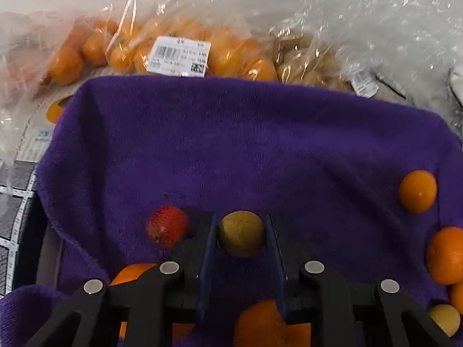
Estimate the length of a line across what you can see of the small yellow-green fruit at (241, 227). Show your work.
Real span ≈ 2.1 cm
Endpoints: (241, 210), (241, 257)
Span in pixels = 257 - 210 = 47 px
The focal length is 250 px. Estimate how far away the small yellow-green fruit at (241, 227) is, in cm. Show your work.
Distance from the camera = focal length · real span / span in pixels = 250 · 2.1 / 47 = 11.2 cm
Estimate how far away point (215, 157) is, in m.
0.171
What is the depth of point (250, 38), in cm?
23.4
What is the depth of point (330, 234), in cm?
14.6
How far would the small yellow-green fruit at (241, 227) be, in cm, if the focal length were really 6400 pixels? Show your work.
Distance from the camera = focal length · real span / span in pixels = 6400 · 2.1 / 47 = 286.0 cm
